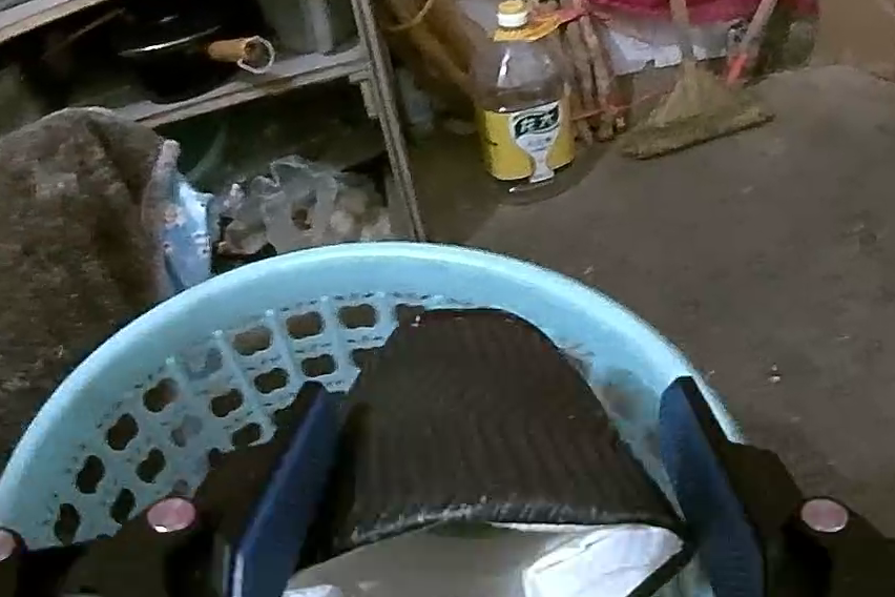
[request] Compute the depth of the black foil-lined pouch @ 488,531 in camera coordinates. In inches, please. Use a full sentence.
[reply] The distance between the lens and the black foil-lined pouch @ 488,531 is 3.4 in.
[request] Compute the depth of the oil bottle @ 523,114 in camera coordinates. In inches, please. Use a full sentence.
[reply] The distance between the lens and the oil bottle @ 523,114 is 39.8 in.
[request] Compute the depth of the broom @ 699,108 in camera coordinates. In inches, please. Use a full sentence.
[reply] The distance between the lens and the broom @ 699,108 is 47.0 in.
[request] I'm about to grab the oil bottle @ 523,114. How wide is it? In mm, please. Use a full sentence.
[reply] From the image, the width of the oil bottle @ 523,114 is estimated at 148 mm.
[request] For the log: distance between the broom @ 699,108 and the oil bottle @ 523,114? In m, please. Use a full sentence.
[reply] Measured point to point, the broom @ 699,108 and the oil bottle @ 523,114 are 0.396 m apart.
